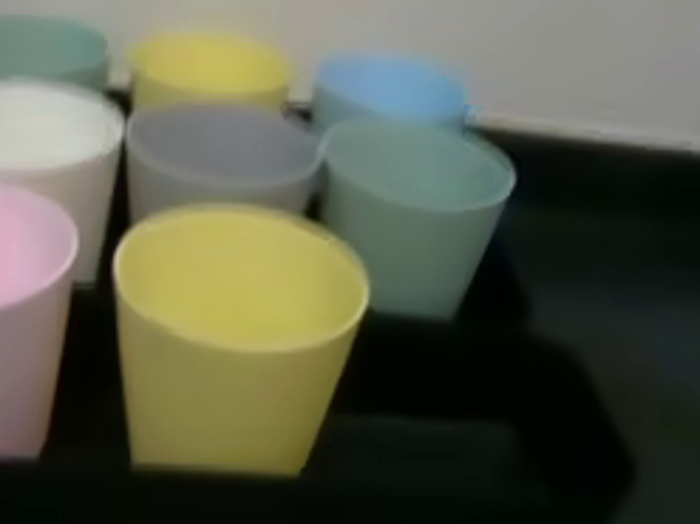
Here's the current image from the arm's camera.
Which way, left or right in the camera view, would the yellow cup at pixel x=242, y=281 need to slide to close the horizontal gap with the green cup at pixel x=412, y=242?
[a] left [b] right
[b] right
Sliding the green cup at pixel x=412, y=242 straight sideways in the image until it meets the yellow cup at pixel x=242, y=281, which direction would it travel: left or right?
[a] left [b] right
[a] left
